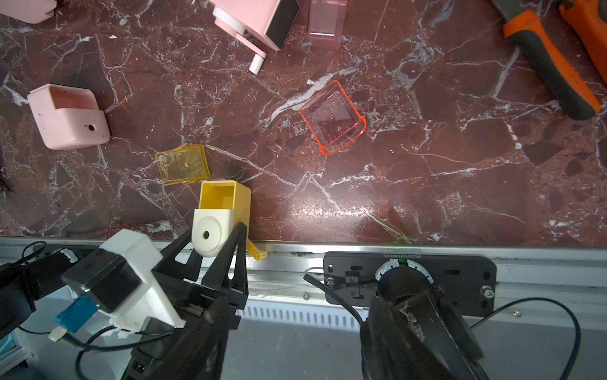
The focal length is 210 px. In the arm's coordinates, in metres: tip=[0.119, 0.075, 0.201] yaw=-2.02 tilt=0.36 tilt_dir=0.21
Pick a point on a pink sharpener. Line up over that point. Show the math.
Pink sharpener: at (68, 115)
Going straight down, the gripper lands at: (332, 200)
Error right in the image ≈ -0.362 m
Error up in the image ≈ 0.103 m
Image right, in the arm's axes = (cos(yaw), sin(yaw)) = (cos(-2.02), sin(-2.02)) = (-0.434, -0.901)
Image up, in the arm's axes = (-sin(yaw), cos(yaw)) = (0.901, -0.434)
Move = error right × image right + error up × image up = -0.362 × (-0.434, -0.901) + 0.103 × (0.901, -0.434) = (0.250, 0.281) m
Target = tip + move = (0.119, 0.075) + (0.250, 0.281) = (0.369, 0.356) m
Distance to move = √(0.250² + 0.281²) = 0.376 m
Lined up to begin with (within 0.02 m)? 0.376 ≥ 0.02, so no
